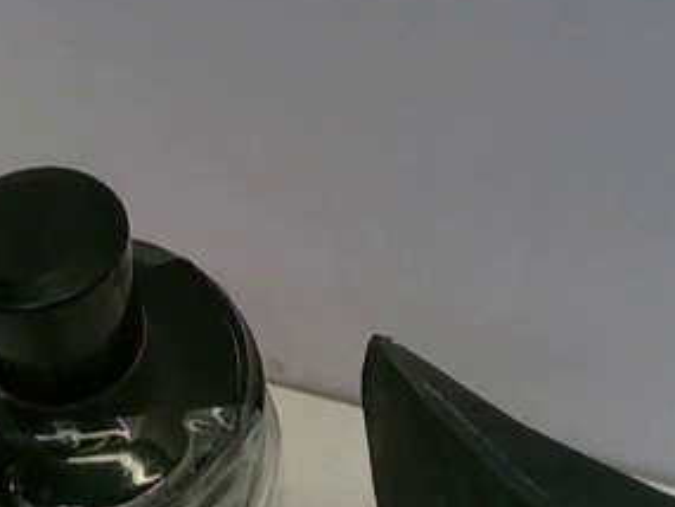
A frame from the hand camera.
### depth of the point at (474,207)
19.3 cm

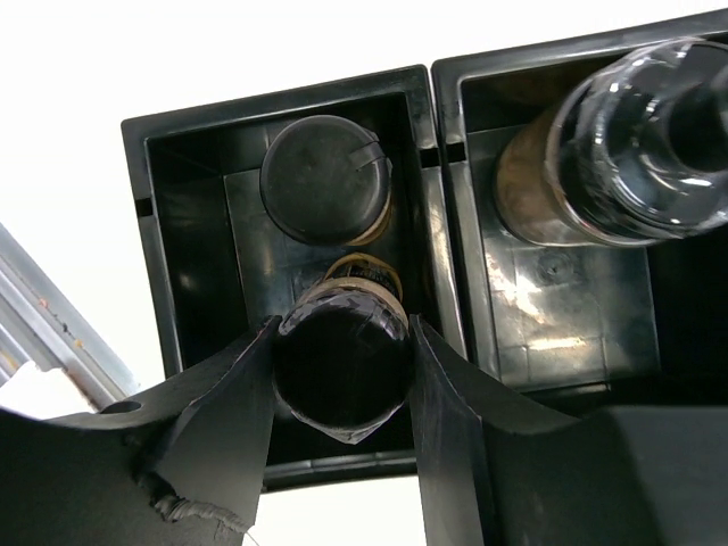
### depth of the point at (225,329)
21.8 cm

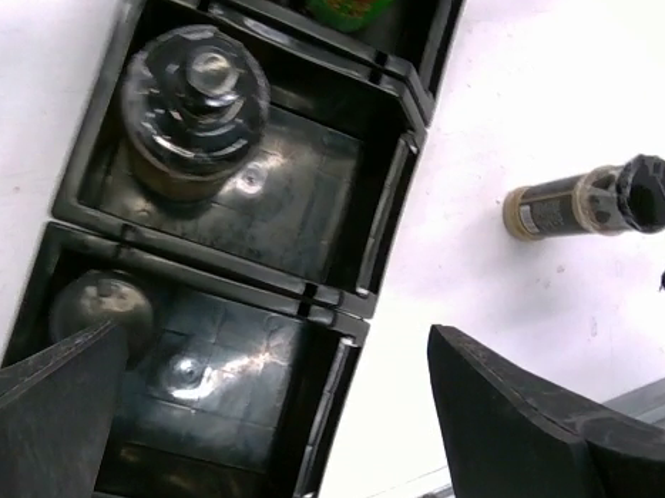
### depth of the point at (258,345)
34.0 cm

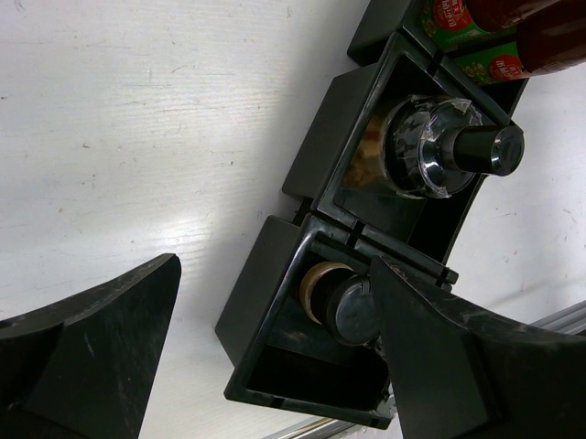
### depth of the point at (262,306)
21.7 cm

